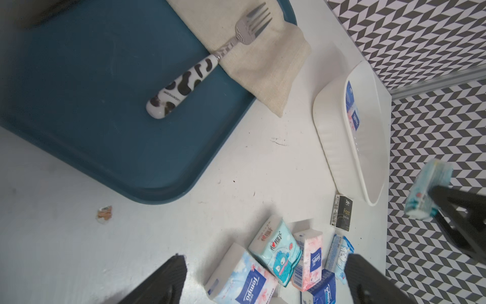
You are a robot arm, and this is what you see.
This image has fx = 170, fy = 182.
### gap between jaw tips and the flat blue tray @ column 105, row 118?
14.5 cm

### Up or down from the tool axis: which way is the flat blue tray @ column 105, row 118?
up

